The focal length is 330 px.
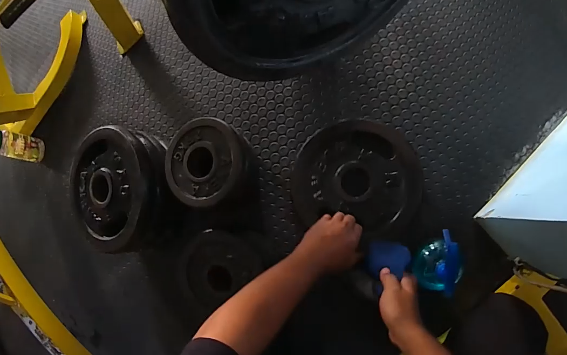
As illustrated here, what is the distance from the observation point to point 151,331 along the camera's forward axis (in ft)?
2.535

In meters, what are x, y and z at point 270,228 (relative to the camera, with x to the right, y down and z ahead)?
(-0.028, 0.101, 0.668)

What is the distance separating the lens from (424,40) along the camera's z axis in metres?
0.618

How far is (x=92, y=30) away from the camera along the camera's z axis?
0.868 metres

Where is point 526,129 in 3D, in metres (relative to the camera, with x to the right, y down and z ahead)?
(0.495, -0.095, 0.546)

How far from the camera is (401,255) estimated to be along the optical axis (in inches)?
19.81

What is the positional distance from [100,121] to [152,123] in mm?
212

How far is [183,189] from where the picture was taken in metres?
0.571

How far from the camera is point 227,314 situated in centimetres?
34.3

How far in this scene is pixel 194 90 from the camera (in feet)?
2.425

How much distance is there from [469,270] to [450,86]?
380mm

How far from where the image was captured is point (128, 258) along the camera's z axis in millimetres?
755

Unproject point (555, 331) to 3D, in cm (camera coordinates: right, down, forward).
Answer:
(49.6, 32.4, 43.5)

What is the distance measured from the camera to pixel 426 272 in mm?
525
